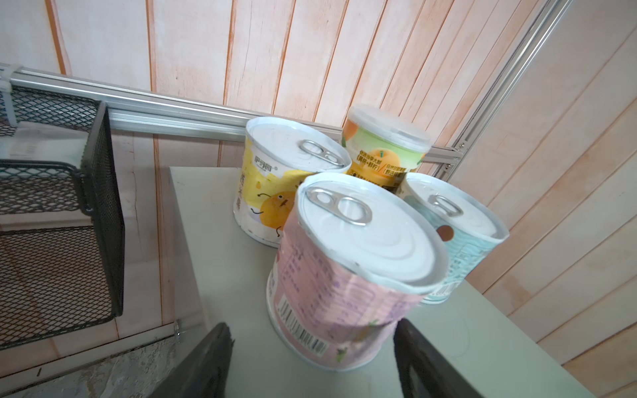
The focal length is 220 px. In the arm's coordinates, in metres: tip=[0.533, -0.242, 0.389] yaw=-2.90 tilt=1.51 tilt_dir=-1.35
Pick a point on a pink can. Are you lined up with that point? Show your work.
Pink can: at (361, 260)
Going straight down, the gripper lands at: (310, 334)
Error right in the picture: about 0.009 m
Error up in the picture: about 0.007 m
Picture right, in the arm's axes = (cos(yaw), sin(yaw)) = (cos(-2.90), sin(-2.90)) = (-0.971, -0.239)
Picture up, in the arm's axes = (-sin(yaw), cos(yaw)) = (0.239, -0.971)
Move = error right * picture right + error up * picture up = 0.009 * (-0.971, -0.239) + 0.007 * (0.239, -0.971) = (-0.007, -0.009) m
Goal = tip + move = (0.533, -0.242) + (-0.007, -0.009) = (0.526, -0.251) m
Distance to move = sqrt((-0.007)^2 + (-0.009)^2) = 0.011 m
Lined up (within 0.02 m)? 0.011 < 0.02, so yes
